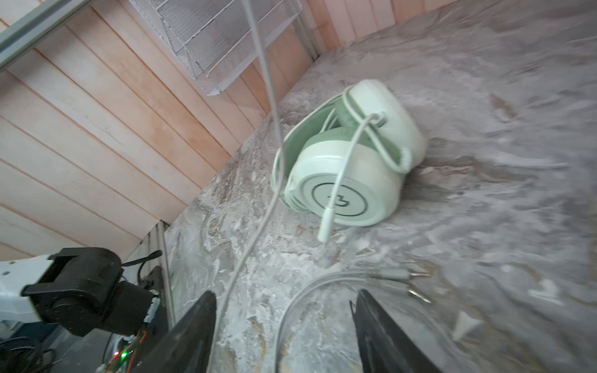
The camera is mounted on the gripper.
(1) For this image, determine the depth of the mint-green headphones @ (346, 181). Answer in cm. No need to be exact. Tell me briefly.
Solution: Depth: 17cm.
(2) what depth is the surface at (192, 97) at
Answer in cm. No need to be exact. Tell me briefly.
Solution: Somewhere near 60cm.
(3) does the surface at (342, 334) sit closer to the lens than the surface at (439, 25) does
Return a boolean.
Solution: true
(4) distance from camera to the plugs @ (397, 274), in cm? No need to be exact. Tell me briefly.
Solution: 17cm from the camera.
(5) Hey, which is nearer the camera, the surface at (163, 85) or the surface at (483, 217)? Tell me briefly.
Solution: The surface at (483, 217) is closer to the camera.
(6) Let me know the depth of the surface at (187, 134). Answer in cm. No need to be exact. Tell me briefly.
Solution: Somewhere near 62cm.
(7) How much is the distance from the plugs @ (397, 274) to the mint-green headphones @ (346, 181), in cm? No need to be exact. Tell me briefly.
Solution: They're about 9cm apart.
